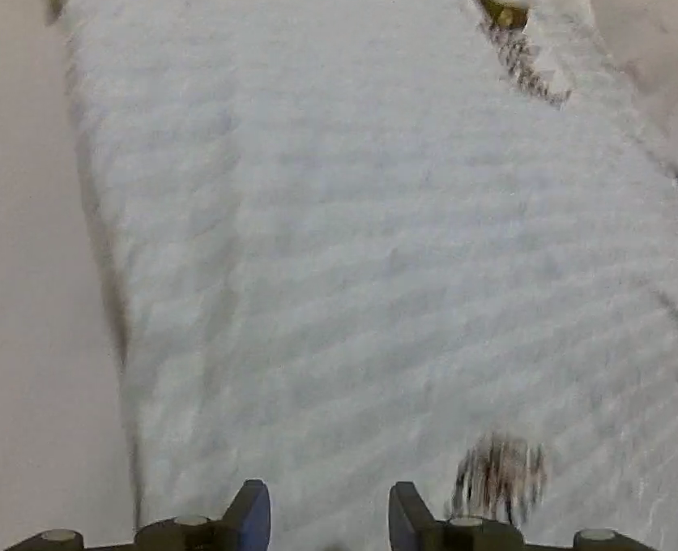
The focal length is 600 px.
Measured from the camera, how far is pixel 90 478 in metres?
0.18

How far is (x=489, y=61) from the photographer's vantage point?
1.344 feet

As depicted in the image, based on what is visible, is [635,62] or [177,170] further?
[635,62]

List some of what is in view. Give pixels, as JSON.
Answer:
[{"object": "grey striped T-shirt", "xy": [371, 222]}]

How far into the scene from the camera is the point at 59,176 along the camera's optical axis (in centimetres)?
22.3

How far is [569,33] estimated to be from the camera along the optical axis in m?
0.50

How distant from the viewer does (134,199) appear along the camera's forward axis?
233mm

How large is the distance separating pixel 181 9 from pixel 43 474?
22.8 cm

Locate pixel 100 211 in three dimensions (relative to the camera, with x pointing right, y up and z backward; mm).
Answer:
(-93, 27, -225)

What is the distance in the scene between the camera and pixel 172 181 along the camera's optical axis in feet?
0.80

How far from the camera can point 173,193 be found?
0.24 meters

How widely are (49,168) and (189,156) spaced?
0.06 meters

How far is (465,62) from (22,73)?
0.919 ft

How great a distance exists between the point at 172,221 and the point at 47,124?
0.232ft

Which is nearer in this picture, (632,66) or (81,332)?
(81,332)

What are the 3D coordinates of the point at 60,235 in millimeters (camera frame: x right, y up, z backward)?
(-106, 18, -214)

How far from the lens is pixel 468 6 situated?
0.43m
